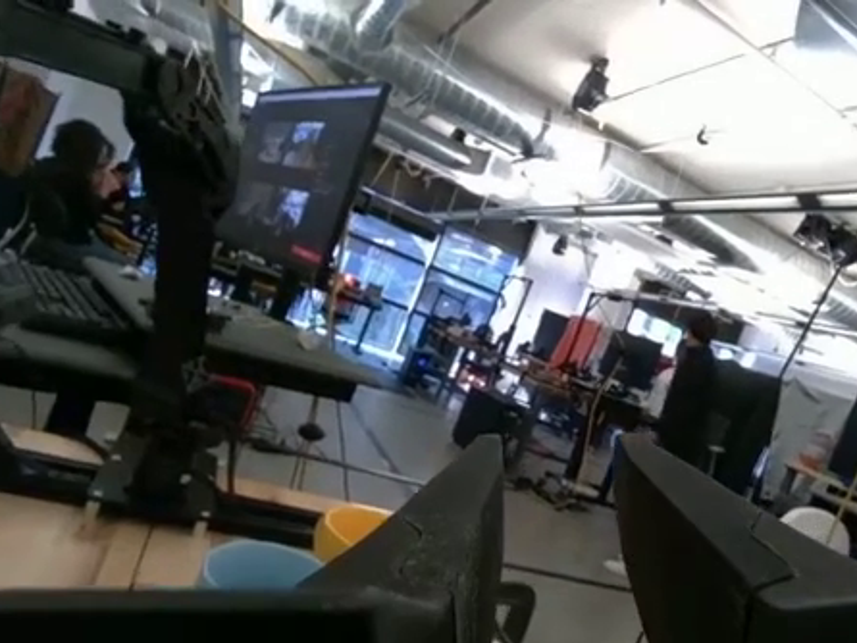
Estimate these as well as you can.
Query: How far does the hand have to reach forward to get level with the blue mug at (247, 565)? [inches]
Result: 9.2 in.
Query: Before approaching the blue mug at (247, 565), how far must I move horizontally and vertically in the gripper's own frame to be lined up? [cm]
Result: Left by 18.0 cm and down by 21.9 cm.
